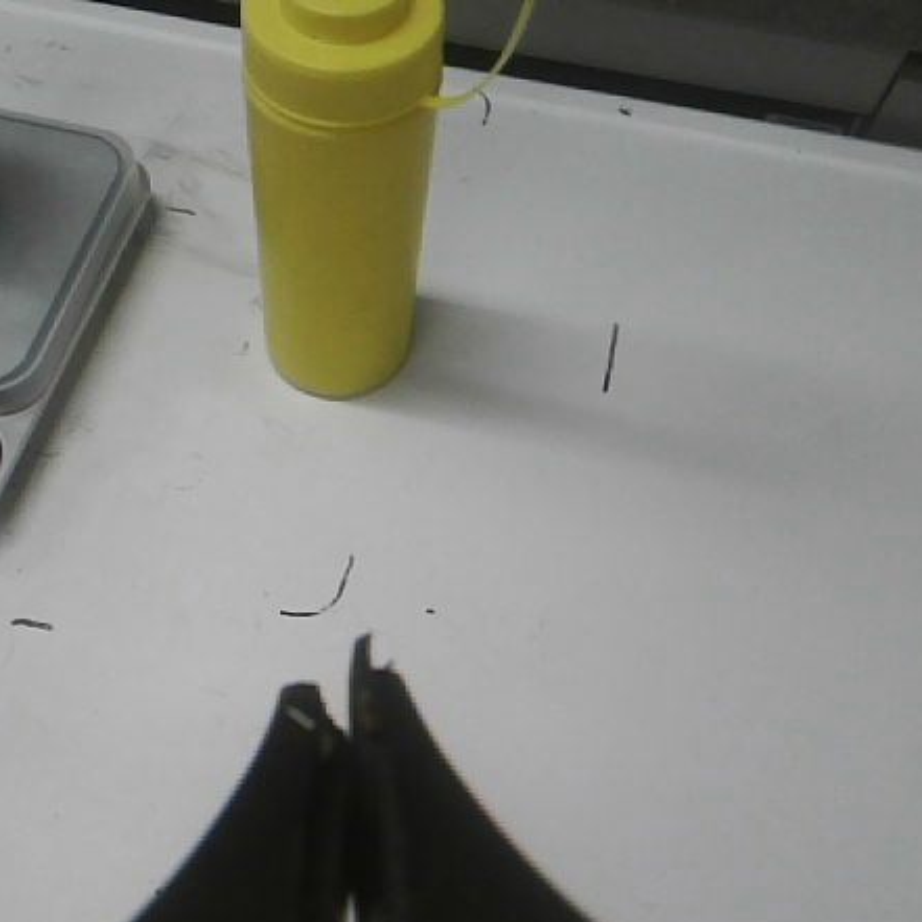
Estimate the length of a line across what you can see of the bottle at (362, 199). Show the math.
True size ≈ 5.7 cm
Opposite edges: (256, 199), (425, 199)
Apparent size = 425 - 256 = 169 px
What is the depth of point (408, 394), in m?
0.44
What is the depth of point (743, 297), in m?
0.47
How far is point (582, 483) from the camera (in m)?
0.42
